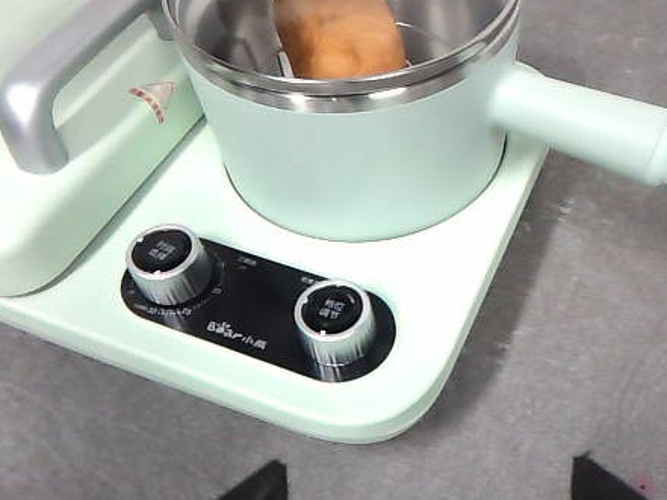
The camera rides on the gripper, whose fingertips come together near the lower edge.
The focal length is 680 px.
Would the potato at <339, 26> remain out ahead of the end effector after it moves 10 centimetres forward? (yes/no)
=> yes
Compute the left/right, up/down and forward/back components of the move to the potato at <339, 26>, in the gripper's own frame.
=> left by 3.8 centimetres, then up by 8.3 centimetres, then forward by 22.2 centimetres
